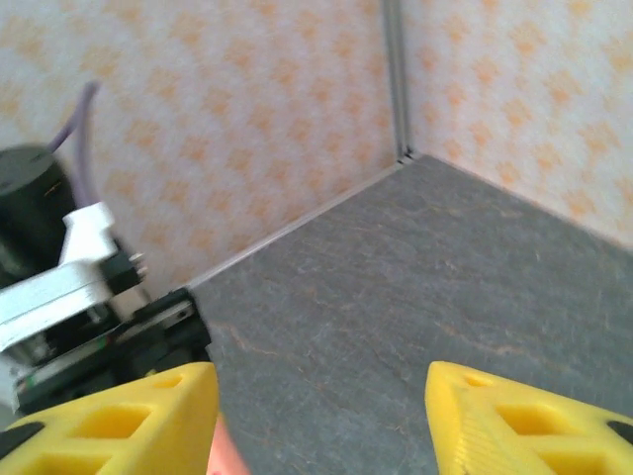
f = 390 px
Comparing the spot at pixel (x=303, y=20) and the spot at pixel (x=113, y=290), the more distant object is the spot at pixel (x=303, y=20).
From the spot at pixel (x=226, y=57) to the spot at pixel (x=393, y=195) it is 42.7cm.
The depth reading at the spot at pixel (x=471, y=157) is 82.2cm.
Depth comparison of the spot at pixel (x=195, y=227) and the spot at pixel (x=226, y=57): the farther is the spot at pixel (x=195, y=227).
